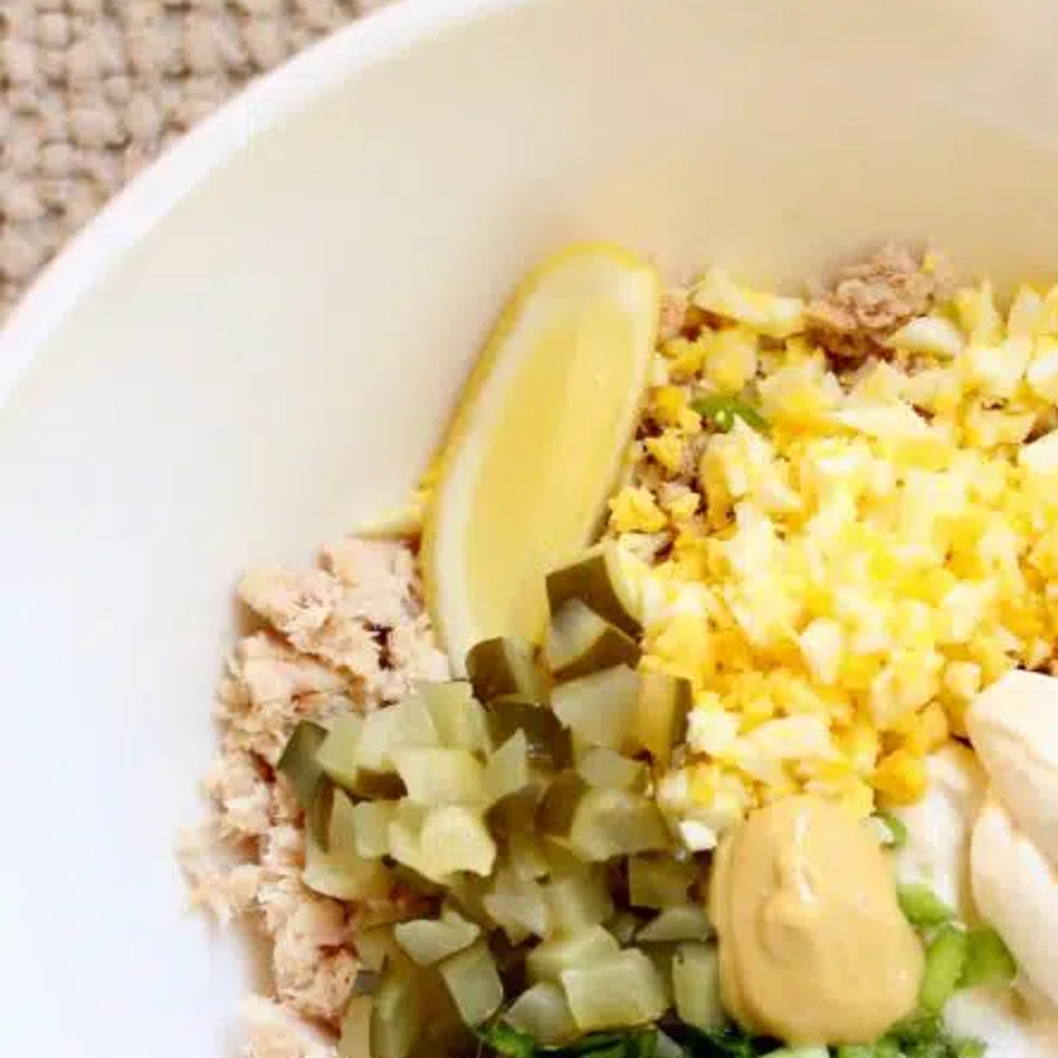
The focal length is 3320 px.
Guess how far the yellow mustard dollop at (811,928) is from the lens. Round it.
40 centimetres
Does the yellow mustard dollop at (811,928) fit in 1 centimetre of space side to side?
No
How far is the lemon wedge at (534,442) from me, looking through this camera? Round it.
42 centimetres
